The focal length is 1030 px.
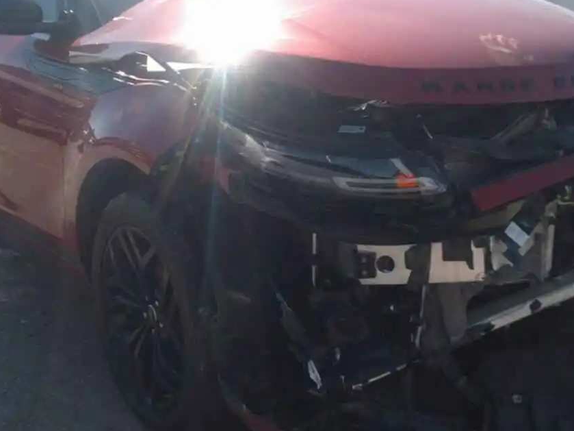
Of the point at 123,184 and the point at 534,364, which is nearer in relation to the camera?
the point at 534,364

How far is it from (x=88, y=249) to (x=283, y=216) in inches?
56.0

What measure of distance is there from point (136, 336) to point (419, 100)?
145 cm

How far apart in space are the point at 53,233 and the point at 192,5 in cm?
121

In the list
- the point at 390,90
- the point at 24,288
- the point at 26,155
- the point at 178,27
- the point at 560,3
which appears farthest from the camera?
the point at 560,3

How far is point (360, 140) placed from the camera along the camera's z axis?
2.91 m

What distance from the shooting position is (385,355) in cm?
298

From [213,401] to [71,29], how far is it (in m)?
1.57

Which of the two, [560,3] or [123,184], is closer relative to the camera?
[123,184]

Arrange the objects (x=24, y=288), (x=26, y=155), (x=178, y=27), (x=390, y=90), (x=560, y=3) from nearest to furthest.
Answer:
1. (x=390, y=90)
2. (x=178, y=27)
3. (x=26, y=155)
4. (x=24, y=288)
5. (x=560, y=3)

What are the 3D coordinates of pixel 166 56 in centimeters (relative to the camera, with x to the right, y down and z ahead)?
(-39, -51, 328)

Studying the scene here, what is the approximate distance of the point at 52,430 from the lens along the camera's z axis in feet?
12.7

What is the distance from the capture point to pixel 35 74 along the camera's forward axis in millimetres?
4192

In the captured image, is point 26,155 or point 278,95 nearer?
point 278,95

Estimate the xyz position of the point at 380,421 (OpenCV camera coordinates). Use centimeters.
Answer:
(27, 59, 296)

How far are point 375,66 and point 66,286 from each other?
9.60ft

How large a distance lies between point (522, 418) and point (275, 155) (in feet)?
3.34

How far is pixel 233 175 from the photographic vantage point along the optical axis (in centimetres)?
296

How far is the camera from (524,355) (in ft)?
10.2

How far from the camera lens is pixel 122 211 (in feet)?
11.7

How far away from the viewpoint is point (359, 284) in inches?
118

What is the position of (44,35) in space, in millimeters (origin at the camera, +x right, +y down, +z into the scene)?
(-984, -728, 4132)

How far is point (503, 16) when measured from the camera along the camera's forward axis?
3488 millimetres
